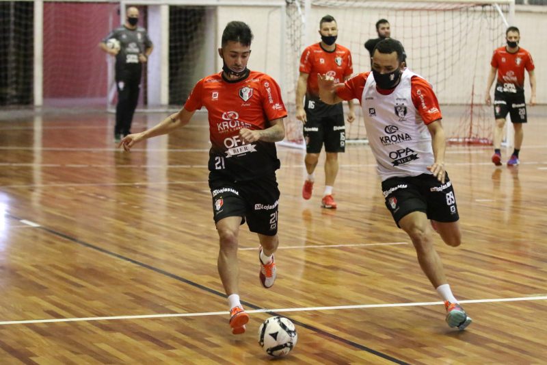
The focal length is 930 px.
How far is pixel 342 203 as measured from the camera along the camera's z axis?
1105 centimetres

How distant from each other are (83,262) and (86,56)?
79.5ft

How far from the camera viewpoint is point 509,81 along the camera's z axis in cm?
1473

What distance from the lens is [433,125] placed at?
5.89 metres

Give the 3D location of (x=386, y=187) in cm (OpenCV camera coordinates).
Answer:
(75, 3, 615)

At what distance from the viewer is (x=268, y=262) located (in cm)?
661

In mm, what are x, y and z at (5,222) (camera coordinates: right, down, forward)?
(-2748, 407, 9523)

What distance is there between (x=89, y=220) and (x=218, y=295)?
136 inches

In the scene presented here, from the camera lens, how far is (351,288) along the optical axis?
6883 mm

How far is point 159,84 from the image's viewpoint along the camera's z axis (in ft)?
89.9

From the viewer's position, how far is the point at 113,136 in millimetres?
19047

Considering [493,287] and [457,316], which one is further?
[493,287]

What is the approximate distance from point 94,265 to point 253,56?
68.9 ft

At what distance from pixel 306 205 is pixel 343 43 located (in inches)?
696

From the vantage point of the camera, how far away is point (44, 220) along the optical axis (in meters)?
9.63

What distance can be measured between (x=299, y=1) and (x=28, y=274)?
11904mm

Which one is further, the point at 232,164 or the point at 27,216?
the point at 27,216

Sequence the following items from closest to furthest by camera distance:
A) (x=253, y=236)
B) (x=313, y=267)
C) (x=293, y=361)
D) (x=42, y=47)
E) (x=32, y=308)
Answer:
1. (x=293, y=361)
2. (x=32, y=308)
3. (x=313, y=267)
4. (x=253, y=236)
5. (x=42, y=47)

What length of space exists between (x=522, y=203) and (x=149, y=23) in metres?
18.3

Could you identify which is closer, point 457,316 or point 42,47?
point 457,316

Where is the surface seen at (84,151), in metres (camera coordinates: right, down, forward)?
(-3.30, -0.54, 16.17)

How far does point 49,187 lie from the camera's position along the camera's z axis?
12.0m

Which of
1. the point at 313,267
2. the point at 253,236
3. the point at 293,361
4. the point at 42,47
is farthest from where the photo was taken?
the point at 42,47
